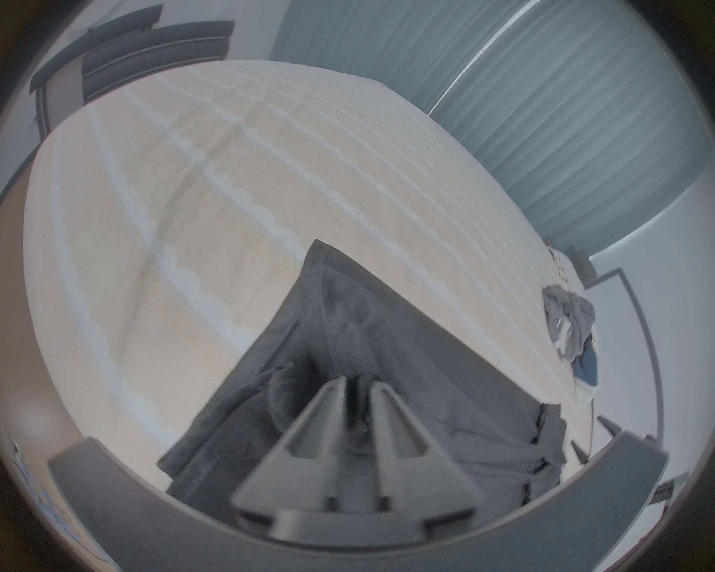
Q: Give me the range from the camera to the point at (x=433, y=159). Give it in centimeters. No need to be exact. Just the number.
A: 40
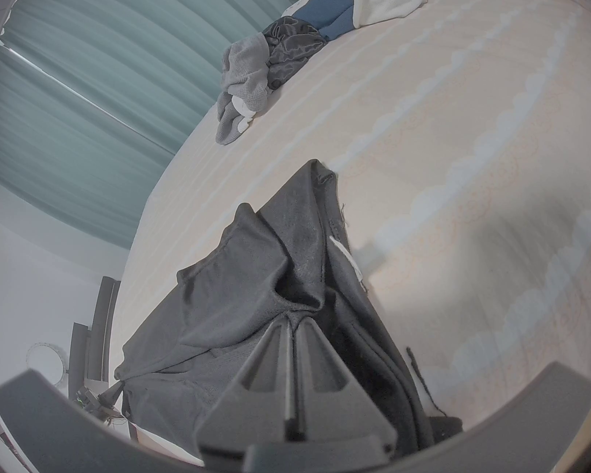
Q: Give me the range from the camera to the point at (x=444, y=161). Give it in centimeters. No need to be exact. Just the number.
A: 10
